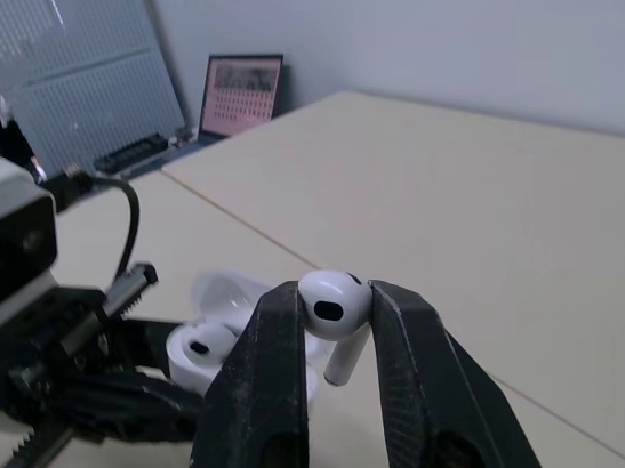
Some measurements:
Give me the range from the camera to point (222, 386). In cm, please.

roughly 7 cm

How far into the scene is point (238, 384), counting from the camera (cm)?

roughly 7 cm

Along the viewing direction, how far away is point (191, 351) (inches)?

roughly 6 in

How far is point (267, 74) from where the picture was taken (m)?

roughly 1.03 m

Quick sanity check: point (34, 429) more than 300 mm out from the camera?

no

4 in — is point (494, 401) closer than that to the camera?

yes

